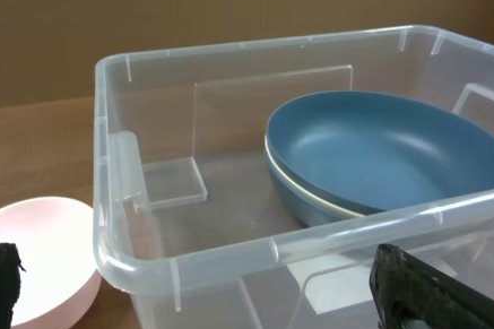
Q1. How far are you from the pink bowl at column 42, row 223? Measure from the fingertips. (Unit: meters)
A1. It's 0.258 meters.

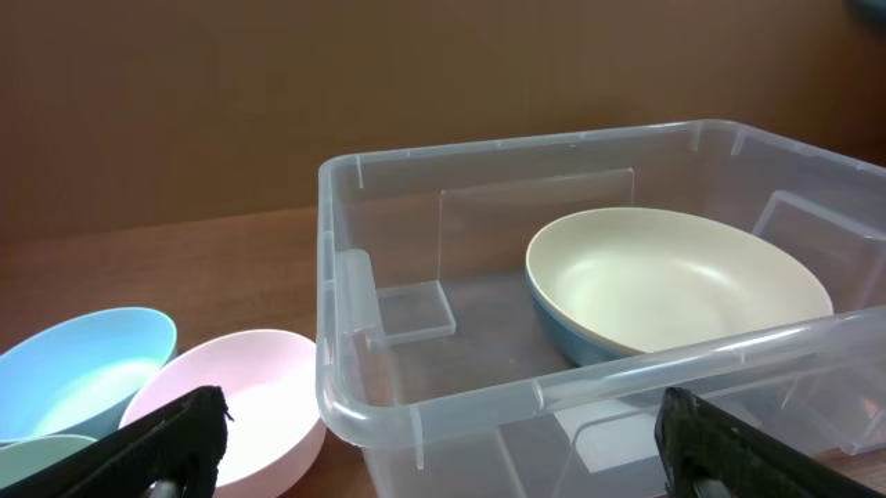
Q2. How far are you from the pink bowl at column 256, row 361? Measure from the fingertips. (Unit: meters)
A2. It's 0.256 meters.

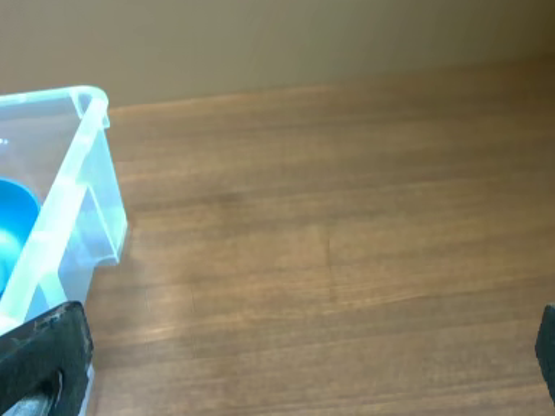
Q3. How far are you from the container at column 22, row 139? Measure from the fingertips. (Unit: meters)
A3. It's 0.423 meters.

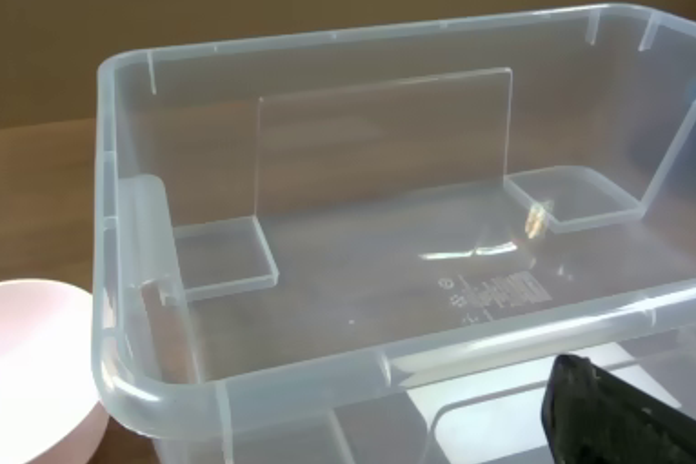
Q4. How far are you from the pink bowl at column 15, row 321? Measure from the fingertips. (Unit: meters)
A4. It's 0.257 meters.

